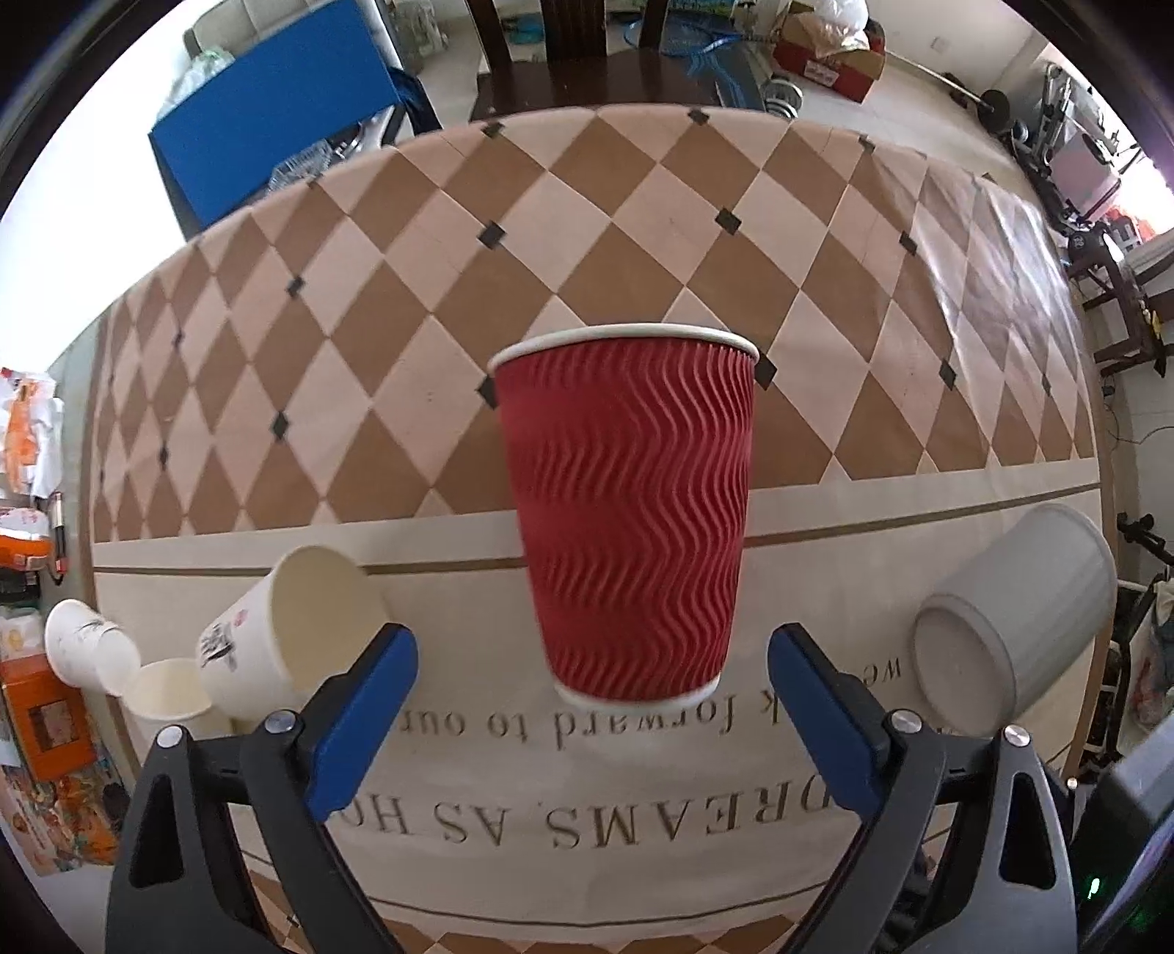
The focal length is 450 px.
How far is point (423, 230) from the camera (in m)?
0.20
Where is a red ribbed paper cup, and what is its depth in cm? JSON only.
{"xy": [625, 425], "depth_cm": 11.3}
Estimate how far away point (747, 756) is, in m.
0.18
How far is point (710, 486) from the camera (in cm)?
12.1
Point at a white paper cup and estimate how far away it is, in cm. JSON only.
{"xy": [307, 621], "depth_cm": 14.5}
